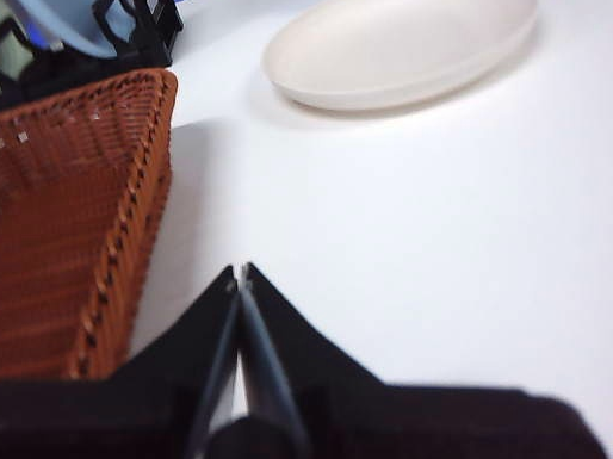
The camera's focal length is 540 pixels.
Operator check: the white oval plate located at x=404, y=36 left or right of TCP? right
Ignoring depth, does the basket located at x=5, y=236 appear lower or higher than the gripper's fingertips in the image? higher
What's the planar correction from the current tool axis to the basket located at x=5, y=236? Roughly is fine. 17 cm left, then 11 cm down
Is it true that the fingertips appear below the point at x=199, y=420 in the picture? no
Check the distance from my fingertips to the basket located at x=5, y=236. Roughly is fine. 32 cm
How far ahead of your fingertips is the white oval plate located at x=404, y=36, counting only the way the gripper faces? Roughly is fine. 35 cm
